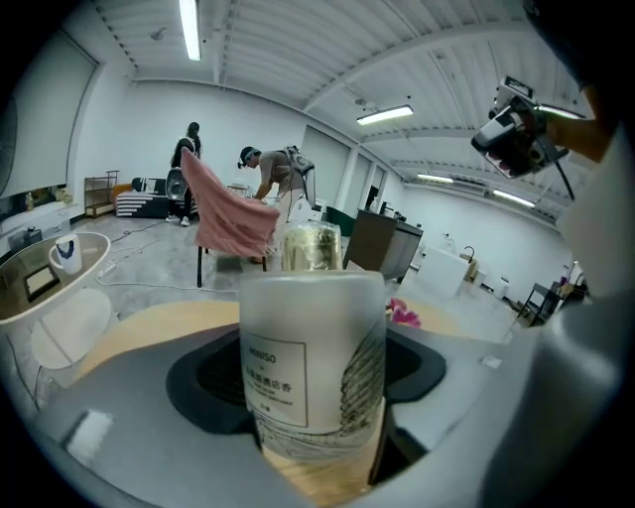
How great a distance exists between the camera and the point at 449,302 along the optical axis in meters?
1.719

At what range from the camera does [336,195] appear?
457.1cm

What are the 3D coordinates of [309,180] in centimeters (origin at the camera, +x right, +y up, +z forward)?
(-6.9, 75.5, 148.9)

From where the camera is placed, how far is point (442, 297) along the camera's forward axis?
183.0cm

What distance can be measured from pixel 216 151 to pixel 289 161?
2.375 meters

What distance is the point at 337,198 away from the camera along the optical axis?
4568mm

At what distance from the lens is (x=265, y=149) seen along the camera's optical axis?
292.4cm

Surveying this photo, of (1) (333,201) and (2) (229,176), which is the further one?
(1) (333,201)

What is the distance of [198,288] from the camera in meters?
0.873

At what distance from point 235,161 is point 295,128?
1.639 meters

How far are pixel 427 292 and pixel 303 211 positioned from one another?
9.782 feet

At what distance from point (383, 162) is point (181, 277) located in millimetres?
6295

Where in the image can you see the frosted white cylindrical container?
(313, 347)

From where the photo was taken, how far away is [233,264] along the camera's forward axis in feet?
4.285

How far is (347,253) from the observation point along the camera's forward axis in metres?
1.699

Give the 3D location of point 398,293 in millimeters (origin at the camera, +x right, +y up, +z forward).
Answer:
(1002, -505, 1647)

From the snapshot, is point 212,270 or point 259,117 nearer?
point 212,270

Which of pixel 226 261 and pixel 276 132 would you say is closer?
pixel 226 261
